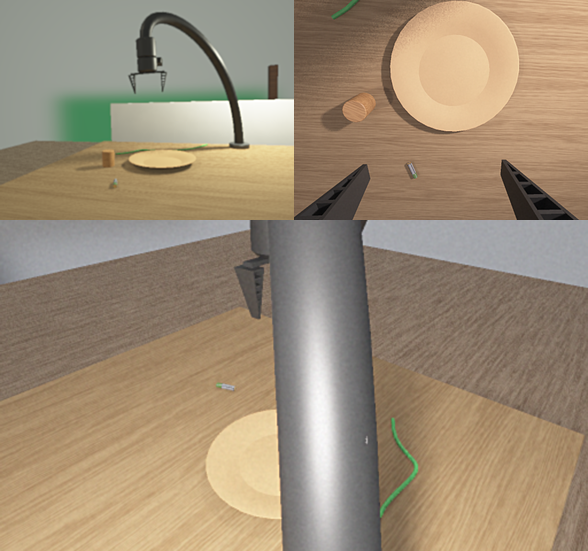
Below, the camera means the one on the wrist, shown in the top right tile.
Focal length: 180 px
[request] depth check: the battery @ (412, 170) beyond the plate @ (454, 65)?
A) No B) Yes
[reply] B)
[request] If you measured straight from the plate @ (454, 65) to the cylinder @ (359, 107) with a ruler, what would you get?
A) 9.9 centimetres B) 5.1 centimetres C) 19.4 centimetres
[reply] C)
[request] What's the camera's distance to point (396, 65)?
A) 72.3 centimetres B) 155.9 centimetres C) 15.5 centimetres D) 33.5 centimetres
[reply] D)
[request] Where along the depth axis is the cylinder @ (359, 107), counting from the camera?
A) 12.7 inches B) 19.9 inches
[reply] A)
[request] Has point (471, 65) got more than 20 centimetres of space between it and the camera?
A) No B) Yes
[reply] B)
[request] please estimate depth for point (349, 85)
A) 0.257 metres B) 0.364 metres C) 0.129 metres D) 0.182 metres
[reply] B)
